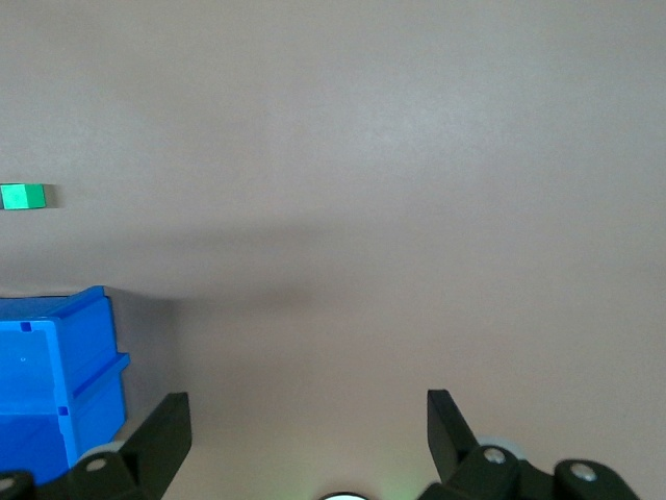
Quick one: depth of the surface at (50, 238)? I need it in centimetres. 62.7 cm
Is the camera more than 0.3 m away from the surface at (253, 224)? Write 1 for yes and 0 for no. 1
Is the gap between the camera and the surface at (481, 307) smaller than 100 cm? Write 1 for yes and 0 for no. 1
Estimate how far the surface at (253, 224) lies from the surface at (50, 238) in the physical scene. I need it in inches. 12.8 in
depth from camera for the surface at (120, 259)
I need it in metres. 0.630 m
